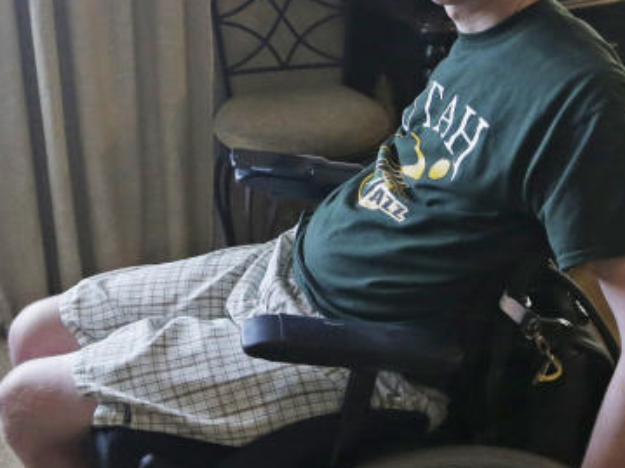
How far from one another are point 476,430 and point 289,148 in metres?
1.20

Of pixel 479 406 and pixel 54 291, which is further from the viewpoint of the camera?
pixel 54 291

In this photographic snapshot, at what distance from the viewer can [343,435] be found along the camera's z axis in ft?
4.09

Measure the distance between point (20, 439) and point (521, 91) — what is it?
776mm

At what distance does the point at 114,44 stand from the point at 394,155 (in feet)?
3.78

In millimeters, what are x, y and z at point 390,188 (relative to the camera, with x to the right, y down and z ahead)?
(100, -57, 1370)

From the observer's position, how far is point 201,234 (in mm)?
2684

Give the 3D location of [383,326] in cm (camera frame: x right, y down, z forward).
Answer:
(8, 10, 120)

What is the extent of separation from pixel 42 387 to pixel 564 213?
0.70 m

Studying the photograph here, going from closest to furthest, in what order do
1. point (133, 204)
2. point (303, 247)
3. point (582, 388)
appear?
point (582, 388) → point (303, 247) → point (133, 204)

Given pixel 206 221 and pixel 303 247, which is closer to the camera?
pixel 303 247

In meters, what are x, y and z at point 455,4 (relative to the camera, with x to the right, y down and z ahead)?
(0.17, -0.27, 1.28)

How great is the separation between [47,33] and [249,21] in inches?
22.2

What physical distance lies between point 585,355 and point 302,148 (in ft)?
4.02

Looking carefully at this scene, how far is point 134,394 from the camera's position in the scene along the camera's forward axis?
1323mm

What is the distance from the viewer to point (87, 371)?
1.36 metres

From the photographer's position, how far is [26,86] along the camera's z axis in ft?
8.02

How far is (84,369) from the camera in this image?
137cm

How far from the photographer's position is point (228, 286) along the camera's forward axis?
1.57m

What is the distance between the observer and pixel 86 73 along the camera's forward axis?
2361mm

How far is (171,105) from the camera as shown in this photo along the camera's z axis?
2.47 meters

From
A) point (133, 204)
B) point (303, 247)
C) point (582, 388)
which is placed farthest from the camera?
point (133, 204)
